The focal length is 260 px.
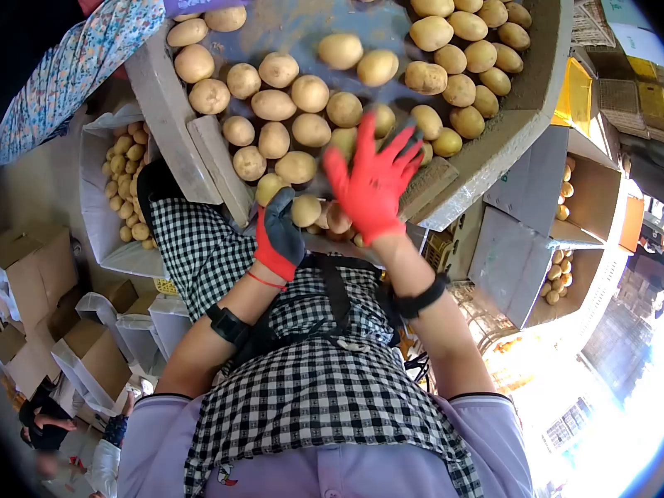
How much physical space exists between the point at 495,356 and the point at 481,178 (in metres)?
0.888

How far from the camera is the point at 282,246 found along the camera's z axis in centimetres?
34.8

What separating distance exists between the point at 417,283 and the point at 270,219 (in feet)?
0.704

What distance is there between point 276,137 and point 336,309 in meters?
0.268

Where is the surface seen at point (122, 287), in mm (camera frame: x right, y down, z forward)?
(-1357, 267, 1224)

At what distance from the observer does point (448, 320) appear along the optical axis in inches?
11.79

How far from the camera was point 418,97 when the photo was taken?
0.327 m

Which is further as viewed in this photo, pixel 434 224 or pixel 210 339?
pixel 434 224

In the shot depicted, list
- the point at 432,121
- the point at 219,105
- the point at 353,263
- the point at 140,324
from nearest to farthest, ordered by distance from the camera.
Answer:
the point at 219,105 < the point at 432,121 < the point at 353,263 < the point at 140,324

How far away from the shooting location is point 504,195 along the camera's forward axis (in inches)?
21.42

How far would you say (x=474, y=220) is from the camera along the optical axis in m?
0.671

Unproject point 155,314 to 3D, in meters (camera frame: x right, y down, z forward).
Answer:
(-0.867, 0.336, 1.010)

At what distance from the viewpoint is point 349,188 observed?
31.5 cm

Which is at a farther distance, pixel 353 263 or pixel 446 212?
pixel 353 263

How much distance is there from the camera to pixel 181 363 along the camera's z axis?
0.263 m

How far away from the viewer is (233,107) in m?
0.318

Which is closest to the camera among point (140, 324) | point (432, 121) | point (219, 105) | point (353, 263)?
point (219, 105)

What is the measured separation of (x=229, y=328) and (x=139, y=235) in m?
0.591

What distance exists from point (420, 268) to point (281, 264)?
0.187 meters

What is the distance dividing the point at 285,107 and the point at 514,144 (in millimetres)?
322

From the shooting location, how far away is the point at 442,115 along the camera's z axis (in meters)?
0.332

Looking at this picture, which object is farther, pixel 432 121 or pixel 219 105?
pixel 432 121

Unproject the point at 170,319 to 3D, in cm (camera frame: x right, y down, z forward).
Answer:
(-79.2, 35.6, 103.8)
